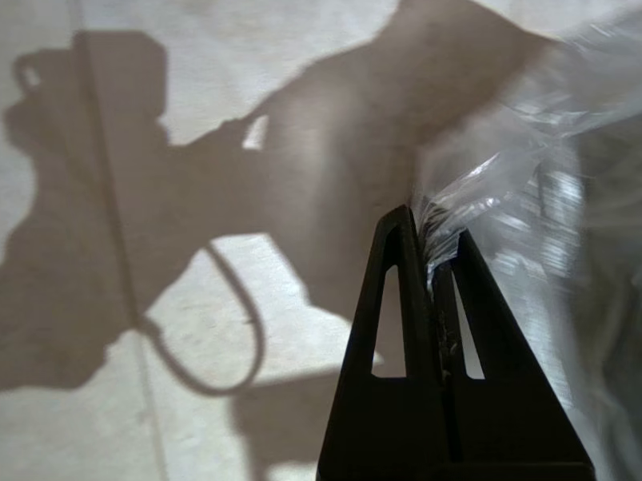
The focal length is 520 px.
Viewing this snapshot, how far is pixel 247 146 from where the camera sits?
1.212ft

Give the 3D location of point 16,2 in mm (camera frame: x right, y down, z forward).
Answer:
(-178, -140, 321)

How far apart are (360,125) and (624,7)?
9.16 inches

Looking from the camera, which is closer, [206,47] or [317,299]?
[206,47]

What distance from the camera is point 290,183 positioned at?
38.3cm

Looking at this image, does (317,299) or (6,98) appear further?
(317,299)

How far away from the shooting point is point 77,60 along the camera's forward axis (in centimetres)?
33.4

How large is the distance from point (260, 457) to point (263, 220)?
189 millimetres

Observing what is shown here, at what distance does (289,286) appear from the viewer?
39.8cm

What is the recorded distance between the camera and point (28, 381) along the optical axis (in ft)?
1.210

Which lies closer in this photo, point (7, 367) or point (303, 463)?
point (7, 367)

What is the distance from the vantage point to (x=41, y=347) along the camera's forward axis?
1.205 feet

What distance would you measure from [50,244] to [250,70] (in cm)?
17.6

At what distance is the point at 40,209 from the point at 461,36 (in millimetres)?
315

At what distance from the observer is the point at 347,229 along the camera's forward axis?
0.400 meters

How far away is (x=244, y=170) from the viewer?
374 mm

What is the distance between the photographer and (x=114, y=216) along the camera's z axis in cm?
36.3

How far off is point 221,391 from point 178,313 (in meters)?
0.069

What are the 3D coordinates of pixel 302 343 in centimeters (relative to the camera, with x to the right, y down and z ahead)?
(-1.5, 8.0, 40.6)

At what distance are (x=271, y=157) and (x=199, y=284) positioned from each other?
0.106m

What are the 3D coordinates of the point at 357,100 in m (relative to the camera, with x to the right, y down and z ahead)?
(0.026, -0.103, 0.379)
